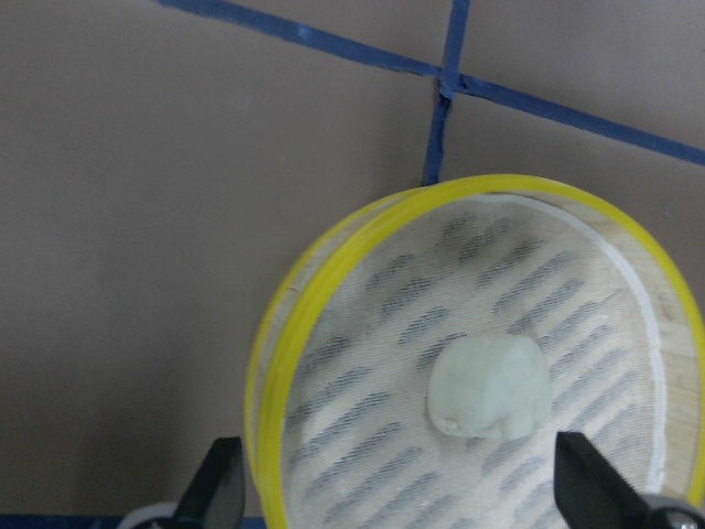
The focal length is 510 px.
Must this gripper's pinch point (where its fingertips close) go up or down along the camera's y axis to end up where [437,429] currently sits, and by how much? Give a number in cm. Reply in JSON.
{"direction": "down", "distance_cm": 2.2}

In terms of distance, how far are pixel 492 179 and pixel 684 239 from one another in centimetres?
18.9

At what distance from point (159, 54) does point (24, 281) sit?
0.377ft

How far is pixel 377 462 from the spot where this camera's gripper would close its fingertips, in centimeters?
8.7

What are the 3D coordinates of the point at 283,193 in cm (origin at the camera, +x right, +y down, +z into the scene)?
(-3.5, -3.5, 24.8)

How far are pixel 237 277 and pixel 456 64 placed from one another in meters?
0.16

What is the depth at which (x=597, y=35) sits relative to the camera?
297mm

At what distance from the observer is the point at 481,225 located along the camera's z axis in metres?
0.24

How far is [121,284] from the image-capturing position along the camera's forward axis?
229 mm

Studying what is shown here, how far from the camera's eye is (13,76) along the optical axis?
0.21 m

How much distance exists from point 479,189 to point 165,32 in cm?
15.5

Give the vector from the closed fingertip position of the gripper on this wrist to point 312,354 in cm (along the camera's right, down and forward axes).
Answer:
(-3.2, -1.8, 6.9)

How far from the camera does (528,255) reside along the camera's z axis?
0.25m

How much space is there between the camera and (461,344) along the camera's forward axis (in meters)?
0.25

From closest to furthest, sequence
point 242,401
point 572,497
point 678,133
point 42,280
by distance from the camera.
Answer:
point 572,497
point 42,280
point 242,401
point 678,133

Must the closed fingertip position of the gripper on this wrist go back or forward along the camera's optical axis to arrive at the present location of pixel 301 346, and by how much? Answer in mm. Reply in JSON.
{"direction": "forward", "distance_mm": 27}

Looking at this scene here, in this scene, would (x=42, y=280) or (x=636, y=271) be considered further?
(x=636, y=271)

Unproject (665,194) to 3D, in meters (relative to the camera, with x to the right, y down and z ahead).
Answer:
(0.193, -0.045, 0.317)

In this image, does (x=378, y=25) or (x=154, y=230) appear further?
(x=378, y=25)

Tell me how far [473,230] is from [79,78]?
0.19 m

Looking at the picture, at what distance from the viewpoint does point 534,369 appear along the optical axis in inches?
10.08

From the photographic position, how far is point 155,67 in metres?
0.23

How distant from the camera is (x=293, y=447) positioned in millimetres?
228

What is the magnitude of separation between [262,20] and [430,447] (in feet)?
0.72

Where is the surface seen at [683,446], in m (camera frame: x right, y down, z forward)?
(0.166, 0.091, 0.258)

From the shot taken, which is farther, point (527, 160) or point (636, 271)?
point (527, 160)

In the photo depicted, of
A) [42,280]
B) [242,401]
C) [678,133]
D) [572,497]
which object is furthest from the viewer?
[678,133]
